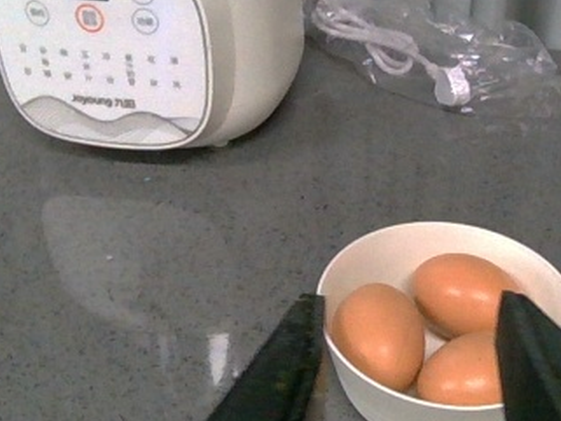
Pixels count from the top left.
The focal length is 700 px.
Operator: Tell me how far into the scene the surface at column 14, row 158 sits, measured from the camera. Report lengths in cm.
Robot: I'd say 52.1 centimeters.
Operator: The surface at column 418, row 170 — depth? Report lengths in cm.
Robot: The depth is 49.2 centimeters.
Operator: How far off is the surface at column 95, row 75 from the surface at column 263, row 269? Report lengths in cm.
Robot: roughly 17.2 centimeters
